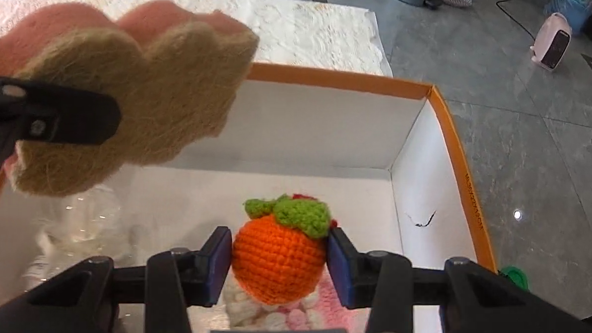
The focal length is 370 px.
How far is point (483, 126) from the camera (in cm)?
105.9
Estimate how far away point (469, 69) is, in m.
1.248
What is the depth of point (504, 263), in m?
0.771
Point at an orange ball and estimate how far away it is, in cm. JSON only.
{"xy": [279, 264], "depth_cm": 11.8}
